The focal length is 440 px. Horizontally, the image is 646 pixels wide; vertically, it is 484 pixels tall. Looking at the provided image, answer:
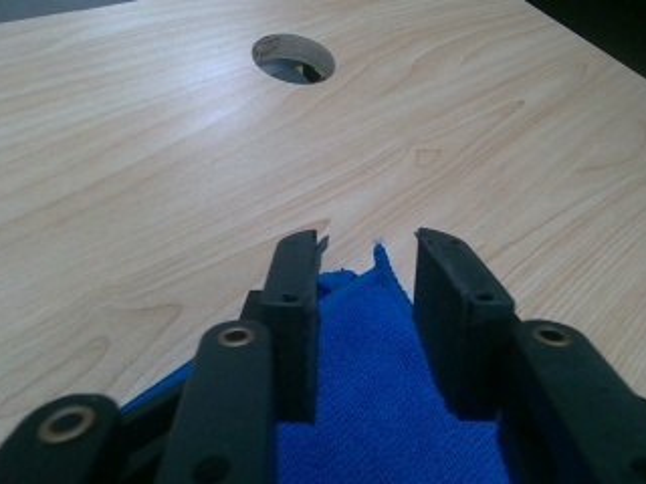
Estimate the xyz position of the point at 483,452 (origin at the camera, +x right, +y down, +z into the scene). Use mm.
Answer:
(50, 65, 134)

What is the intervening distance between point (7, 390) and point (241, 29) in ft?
0.733

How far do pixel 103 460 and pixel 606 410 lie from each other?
2.51 inches

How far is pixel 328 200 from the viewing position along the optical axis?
20.0cm

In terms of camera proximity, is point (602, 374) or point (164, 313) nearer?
point (602, 374)

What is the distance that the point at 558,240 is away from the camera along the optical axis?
215 millimetres

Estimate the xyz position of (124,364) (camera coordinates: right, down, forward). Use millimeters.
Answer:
(-64, 40, 141)

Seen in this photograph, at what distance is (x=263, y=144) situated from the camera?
211 millimetres

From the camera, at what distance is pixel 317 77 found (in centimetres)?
25.5

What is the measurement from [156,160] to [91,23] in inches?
4.32

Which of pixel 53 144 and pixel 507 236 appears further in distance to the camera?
pixel 507 236

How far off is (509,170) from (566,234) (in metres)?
0.046

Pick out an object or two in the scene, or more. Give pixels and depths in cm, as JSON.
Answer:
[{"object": "cloth", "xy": [380, 394], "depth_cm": 14.7}]

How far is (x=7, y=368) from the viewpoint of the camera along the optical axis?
133 mm

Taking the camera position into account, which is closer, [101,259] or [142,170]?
[101,259]

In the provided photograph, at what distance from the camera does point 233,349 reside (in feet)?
0.227

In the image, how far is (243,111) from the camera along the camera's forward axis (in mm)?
222

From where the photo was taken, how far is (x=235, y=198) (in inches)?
7.45
